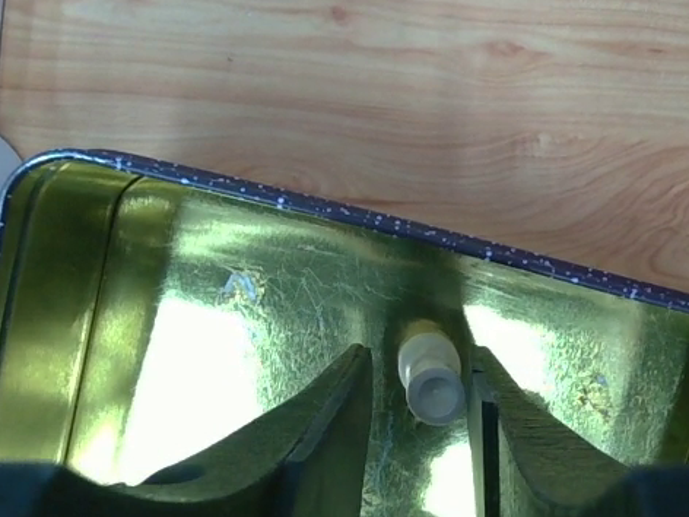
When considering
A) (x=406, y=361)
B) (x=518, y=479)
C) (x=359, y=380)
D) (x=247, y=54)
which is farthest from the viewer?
(x=247, y=54)

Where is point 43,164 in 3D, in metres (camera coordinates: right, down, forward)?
(-0.053, -0.017, 0.122)

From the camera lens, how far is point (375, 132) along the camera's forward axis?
171 millimetres

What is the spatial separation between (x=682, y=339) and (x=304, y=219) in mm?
109

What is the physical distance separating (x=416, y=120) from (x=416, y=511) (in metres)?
0.11

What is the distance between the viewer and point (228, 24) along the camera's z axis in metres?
0.17

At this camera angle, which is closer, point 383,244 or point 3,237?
point 3,237

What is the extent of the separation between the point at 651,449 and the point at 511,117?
0.10 metres

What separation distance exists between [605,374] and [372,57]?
0.11 meters

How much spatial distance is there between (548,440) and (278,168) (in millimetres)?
113

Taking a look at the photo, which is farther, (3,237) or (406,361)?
(406,361)

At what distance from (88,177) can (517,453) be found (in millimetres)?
105

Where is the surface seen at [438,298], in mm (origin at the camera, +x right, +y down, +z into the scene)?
(26, 11, 168)

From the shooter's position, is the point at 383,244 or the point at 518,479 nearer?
the point at 518,479

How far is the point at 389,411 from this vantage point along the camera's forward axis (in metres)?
0.17

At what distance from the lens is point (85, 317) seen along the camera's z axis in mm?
164

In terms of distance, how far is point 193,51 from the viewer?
0.569 feet

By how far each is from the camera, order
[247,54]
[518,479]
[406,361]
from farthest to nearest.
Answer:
1. [247,54]
2. [406,361]
3. [518,479]

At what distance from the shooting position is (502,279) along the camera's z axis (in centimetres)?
16.6

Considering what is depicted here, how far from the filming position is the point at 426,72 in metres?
0.17

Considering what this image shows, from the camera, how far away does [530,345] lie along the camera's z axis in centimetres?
16.8

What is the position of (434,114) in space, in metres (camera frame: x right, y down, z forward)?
(0.025, -0.039, 0.170)

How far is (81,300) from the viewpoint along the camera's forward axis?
15.9 cm
